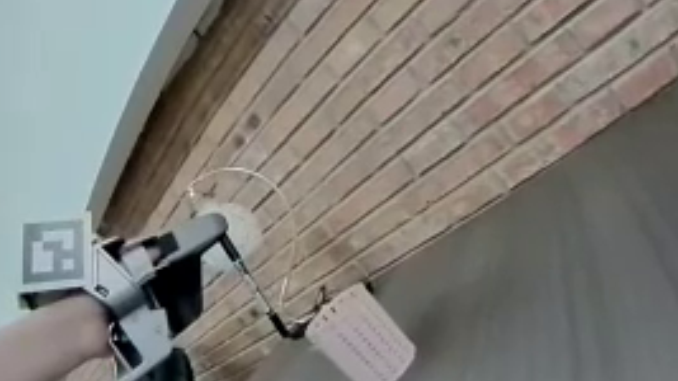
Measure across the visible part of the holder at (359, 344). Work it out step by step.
True size ≈ 8.1 cm
Edge pixels: (335, 367), (387, 315)
Size in the image = sqrt((387 - 335)^2 + (367 - 315)^2) = 74 px
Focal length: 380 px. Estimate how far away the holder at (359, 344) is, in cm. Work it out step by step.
Depth = focal length * true size / size in the image = 380 * 8.1 / 74 = 41.6 cm
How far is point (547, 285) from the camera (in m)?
0.35
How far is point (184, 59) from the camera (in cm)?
81.8
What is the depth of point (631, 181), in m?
0.38
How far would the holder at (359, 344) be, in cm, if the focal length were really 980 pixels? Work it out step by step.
Depth = focal length * true size / size in the image = 980 * 8.1 / 74 = 107.3 cm
